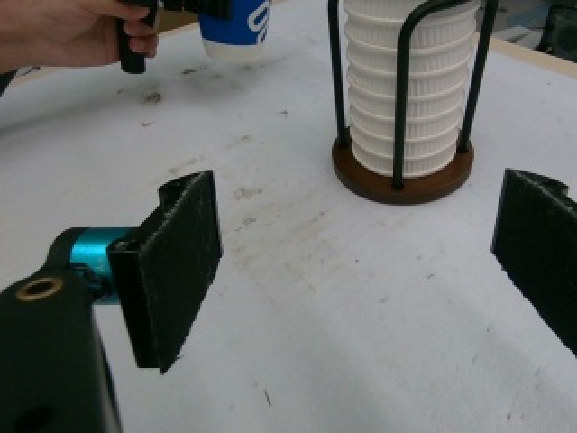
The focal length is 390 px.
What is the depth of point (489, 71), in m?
0.404
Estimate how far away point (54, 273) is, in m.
0.071
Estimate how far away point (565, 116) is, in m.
0.334
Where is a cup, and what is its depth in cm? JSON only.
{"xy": [231, 36], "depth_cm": 36.3}
